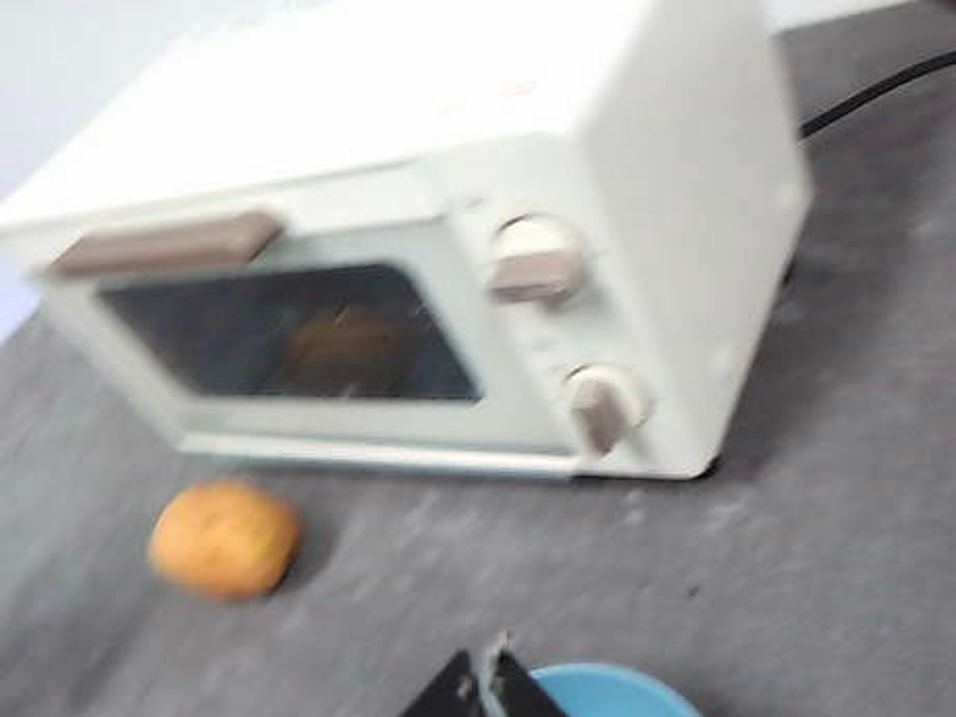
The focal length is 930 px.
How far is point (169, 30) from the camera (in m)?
0.894
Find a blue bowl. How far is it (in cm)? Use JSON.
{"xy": [634, 715], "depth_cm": 34.4}
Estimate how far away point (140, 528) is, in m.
0.614
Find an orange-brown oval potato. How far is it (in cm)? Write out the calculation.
Location: (223, 539)
Endpoints: (162, 513), (287, 563)
Size in pixels = √((287 − 162)² + (563 − 513)²) = 135 px
True size ≈ 7.6 cm
Distance = focal length × true size ÷ size in pixels = 930 × 7.6 ÷ 135 = 52.4 cm
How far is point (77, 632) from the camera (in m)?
0.567
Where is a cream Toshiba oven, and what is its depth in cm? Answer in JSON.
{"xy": [476, 235], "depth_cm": 35.1}
